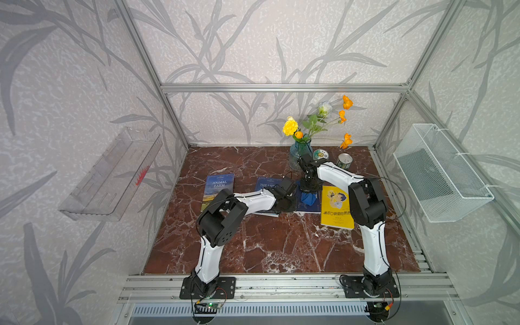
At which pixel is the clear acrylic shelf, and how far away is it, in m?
(106, 190), 0.686 m
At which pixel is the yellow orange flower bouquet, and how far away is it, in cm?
(313, 123), 94.6 cm
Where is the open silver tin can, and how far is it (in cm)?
(344, 158), 109.4 cm
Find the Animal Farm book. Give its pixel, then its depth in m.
(217, 182), 1.049 m
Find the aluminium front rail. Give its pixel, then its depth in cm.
(424, 287), 77.1 cm
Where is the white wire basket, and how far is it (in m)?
(452, 195), 0.612 m
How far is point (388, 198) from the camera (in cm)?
100.8
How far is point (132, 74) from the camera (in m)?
0.805
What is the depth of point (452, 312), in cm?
70.6
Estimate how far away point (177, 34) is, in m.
0.800
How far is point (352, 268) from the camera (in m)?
0.802
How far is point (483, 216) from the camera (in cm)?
65.1
